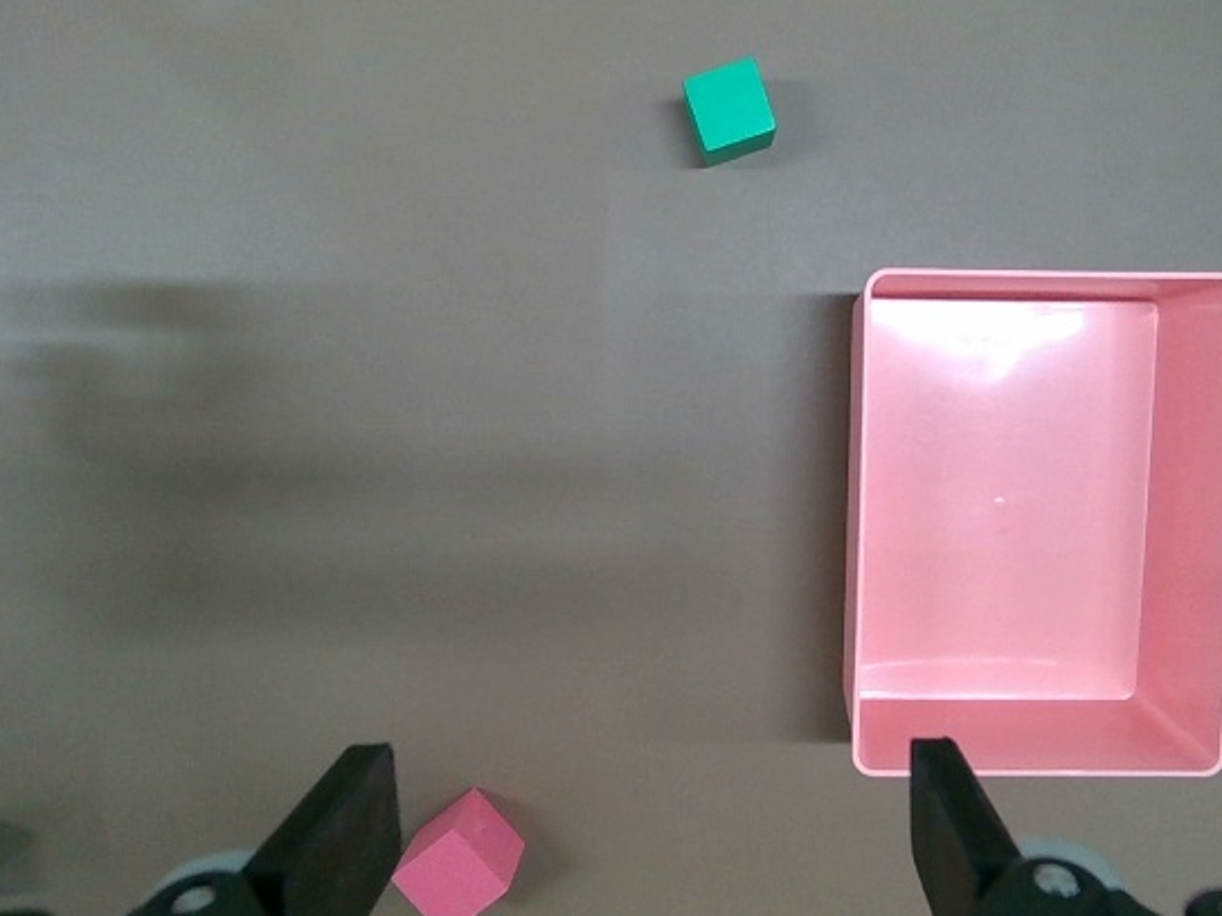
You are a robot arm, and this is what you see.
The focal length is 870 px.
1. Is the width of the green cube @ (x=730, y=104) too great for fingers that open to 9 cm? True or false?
false
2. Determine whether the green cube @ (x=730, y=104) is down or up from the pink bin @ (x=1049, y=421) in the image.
up
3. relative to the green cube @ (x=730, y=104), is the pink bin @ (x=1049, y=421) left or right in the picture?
right
